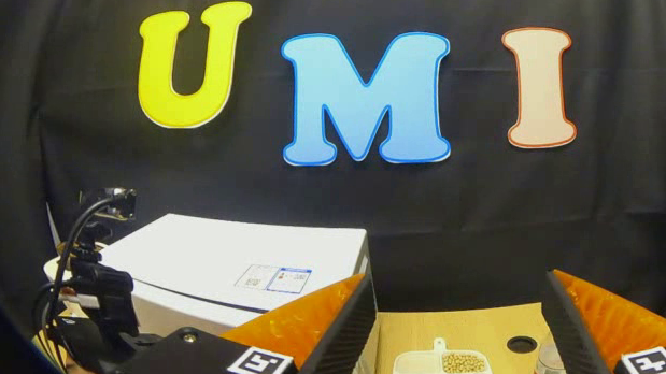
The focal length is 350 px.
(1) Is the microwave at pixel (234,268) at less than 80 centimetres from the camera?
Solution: Yes.
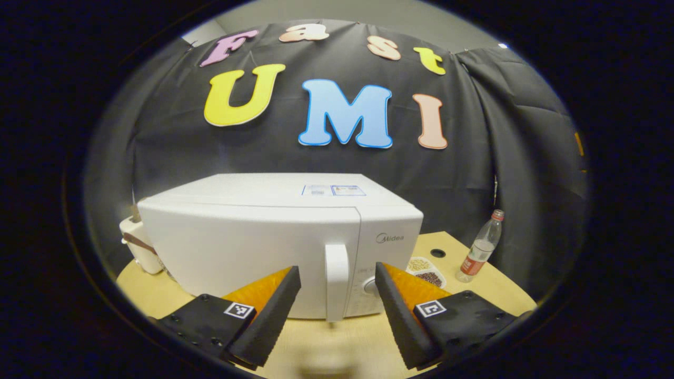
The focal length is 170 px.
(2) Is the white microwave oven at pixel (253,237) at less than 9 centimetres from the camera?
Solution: No.
